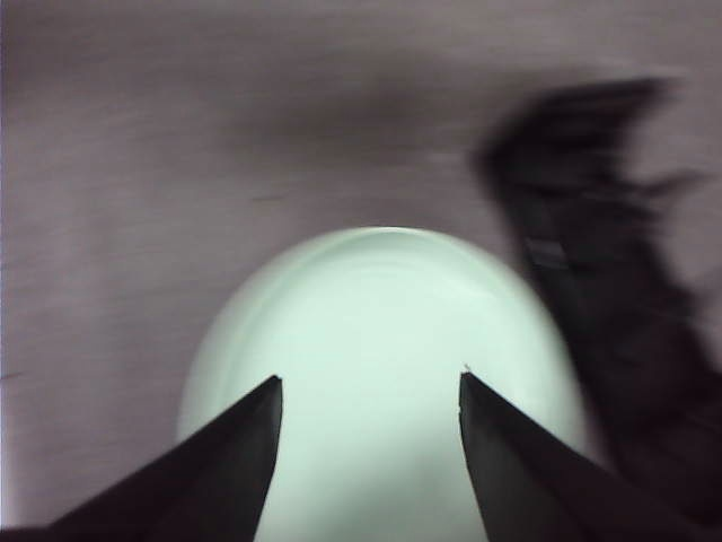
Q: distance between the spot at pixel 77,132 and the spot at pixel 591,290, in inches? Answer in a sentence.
The real-world distance between the spot at pixel 77,132 and the spot at pixel 591,290 is approximately 13.1 inches.
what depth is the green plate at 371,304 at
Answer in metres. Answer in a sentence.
In camera coordinates, the green plate at 371,304 has a depth of 0.284 metres.
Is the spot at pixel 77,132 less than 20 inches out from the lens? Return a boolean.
true
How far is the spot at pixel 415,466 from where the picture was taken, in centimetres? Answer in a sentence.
From where the picture was taken, the spot at pixel 415,466 is about 27.1 centimetres away.
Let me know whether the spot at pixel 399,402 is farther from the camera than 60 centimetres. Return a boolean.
false
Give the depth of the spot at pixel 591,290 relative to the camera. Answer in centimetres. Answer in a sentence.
The spot at pixel 591,290 is at a depth of 34.9 centimetres.
